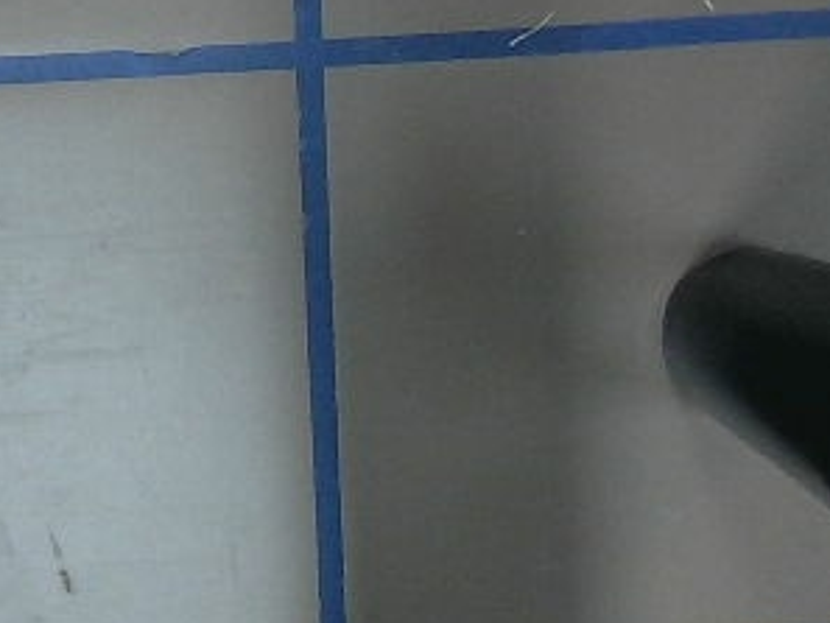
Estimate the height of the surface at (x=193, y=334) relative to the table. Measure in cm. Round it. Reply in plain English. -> The surface at (x=193, y=334) is 0cm above the table.
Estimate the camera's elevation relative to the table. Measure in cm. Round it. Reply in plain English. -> The lens's height over the table is 48cm.
